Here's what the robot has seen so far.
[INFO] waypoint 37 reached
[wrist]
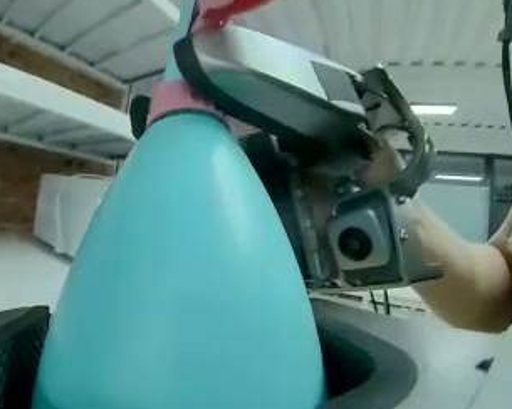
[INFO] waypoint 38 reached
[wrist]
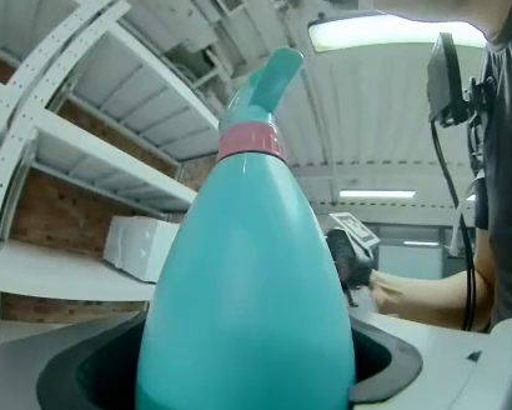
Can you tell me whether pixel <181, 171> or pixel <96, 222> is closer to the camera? pixel <96, 222>
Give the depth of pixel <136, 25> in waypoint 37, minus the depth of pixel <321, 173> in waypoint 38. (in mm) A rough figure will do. -2312 mm
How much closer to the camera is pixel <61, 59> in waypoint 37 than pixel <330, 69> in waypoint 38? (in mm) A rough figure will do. 720 mm
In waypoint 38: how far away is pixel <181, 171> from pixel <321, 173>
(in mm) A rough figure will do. 2288 mm
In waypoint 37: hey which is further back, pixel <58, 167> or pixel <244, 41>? pixel <58, 167>
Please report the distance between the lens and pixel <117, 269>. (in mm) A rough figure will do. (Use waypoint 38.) 693 mm
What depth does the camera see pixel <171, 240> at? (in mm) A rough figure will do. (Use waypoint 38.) 708 mm
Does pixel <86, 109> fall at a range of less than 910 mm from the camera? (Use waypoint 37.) yes
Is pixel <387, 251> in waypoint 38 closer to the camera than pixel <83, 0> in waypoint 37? no
